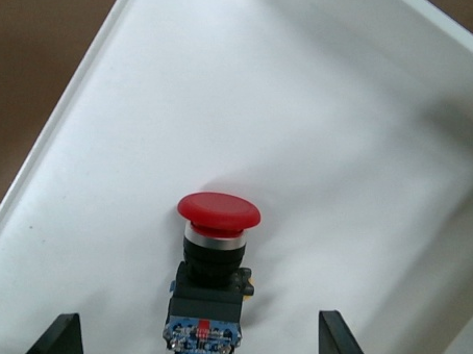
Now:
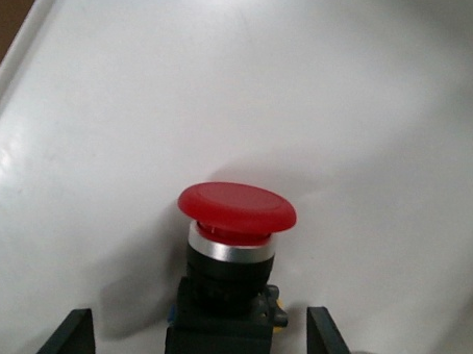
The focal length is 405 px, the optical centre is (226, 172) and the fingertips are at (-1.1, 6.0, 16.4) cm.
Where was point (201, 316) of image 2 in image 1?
[193, 287]
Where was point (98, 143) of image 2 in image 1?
[121, 162]
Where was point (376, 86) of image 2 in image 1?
[327, 124]
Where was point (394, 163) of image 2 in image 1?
[340, 180]
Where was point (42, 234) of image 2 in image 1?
[79, 228]
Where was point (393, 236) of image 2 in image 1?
[338, 233]
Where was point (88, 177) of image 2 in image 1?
[113, 187]
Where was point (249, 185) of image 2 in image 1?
[229, 195]
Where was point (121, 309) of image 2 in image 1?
[136, 282]
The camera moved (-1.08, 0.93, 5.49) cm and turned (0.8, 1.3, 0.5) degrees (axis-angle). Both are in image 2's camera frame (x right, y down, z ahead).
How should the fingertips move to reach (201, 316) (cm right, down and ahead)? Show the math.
Same point in image 1: (193, 287)
Lens distortion: small
With the camera's turn undone = (193, 287) rotated by (-0.8, -1.3, -0.5) degrees = (185, 294)
Shift in y = 294 − 316 = -22 px
Pixels from centre = 294 − 172 = 122 px
Depth = (focal length × move down − pixels from centre × move ahead) / shift = (405 × 0.93 − 122 × 5.49) / (-22) = (376.65 − 669.78) / (-22) = -293.13 / (-22) = 13.3 cm
Right of the camera = (x − centre x) × depth / focal length = (201 − 226) × 13.3 / 405 = -0.8 cm
Down from the camera = (y − centre y) × depth / focal length = (316 − 172) × 13.3 / 405 = 4.7 cm
Offset = (right, down, depth) − fingertips = (-0.8, 4.7, 13.3) − (-1.1, 6.0, 16.4) = (0.3, -1.3, -3.1) cm
Would the fingertips close on that exact spot? maybe
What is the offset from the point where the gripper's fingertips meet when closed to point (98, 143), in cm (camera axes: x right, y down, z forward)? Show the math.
Same point in image 1: (121, 162)
Lens distortion: small
With the camera's turn undone = (121, 162) rotated by (-0.8, -1.3, -0.5) degrees = (111, 169)
Shift in y = 169 − 143 = 26 px
Pixels from centre = 169 − 172 = -3 px
Depth = (focal length × move down − pixels from centre × move ahead) / shift = (405 × 0.93 − (-3) × 5.49) / 26 = (376.65 − (-16.47)) / 26 = 393.12 / 26 = 15.1 cm
Right of the camera = (x − centre x) × depth / focal length = (98 − 226) × 15.1 / 405 = -4.8 cm
Down from the camera = (y − centre y) × depth / focal length = (143 − 172) × 15.1 / 405 = -1.1 cm
Offset = (right, down, depth) − fingertips = (-4.8, -1.1, 15.1) − (-1.1, 6.0, 16.4) = (-3.7, -7.1, -1.3) cm
Would the fingertips close on that exact spot? no
